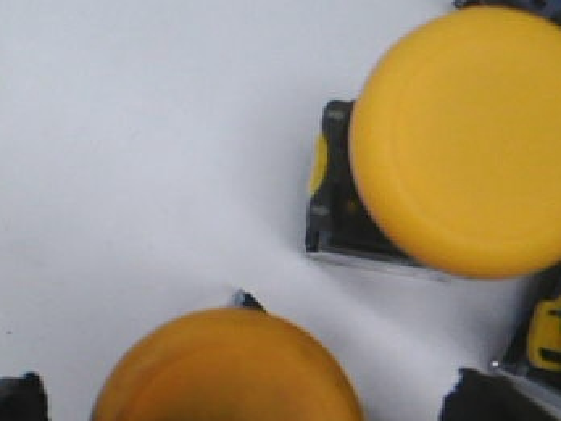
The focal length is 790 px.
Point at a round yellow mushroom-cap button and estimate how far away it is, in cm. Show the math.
Location: (487, 129)
Edges: (428, 264), (549, 22)
Apparent span = sqrt((549 - 428)**2 + (264 - 22)**2) = 271 px
True span ~ 3.9 cm
Distance = focal length * true span / apparent span = 790 * 3.9 / 271 = 11.4 cm
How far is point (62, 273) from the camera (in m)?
0.182
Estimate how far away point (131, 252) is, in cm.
18.3
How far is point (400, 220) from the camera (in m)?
0.110
